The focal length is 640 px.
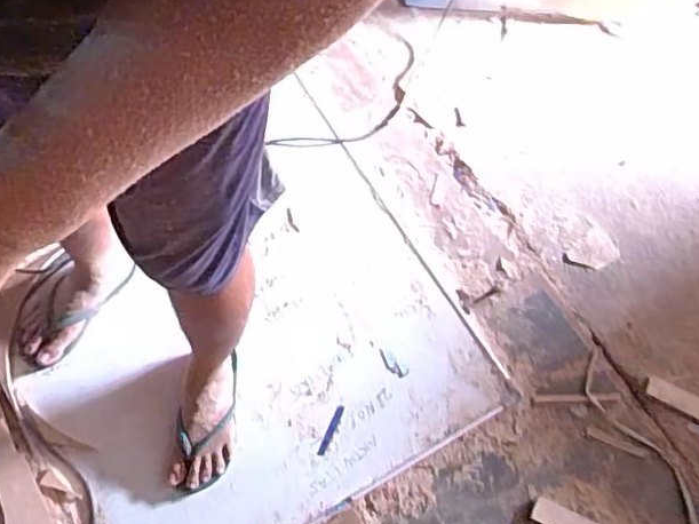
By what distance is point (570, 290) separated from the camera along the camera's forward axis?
49.89 inches

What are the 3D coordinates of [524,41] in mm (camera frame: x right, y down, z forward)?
(419, -529, 1619)

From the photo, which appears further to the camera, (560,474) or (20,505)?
(560,474)

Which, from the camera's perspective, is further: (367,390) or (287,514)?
(367,390)

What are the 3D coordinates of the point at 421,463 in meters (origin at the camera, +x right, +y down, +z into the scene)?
(0.121, 0.342, 1.070)

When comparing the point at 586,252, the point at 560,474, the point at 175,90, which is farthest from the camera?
the point at 586,252

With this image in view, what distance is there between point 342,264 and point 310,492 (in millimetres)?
426

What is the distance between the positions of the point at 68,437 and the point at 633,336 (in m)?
1.03

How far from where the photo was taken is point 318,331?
3.807ft

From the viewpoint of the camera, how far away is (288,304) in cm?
117.7

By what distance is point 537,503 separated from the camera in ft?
3.43

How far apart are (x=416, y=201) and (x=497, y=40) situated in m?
0.52

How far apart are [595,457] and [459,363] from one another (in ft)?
0.89

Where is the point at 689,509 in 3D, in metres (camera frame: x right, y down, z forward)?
(0.540, 0.396, 1.037)

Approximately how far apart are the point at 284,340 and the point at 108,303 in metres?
0.32

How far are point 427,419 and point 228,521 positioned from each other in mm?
375

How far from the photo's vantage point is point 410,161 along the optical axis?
4.499ft

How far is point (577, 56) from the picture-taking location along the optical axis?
1.63 metres

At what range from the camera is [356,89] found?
4.681 feet

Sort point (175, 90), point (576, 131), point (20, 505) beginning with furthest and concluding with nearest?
point (576, 131) → point (20, 505) → point (175, 90)

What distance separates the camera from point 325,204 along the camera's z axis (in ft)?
4.22

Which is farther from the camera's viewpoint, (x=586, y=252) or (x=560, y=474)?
(x=586, y=252)

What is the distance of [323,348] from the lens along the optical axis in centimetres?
114.6
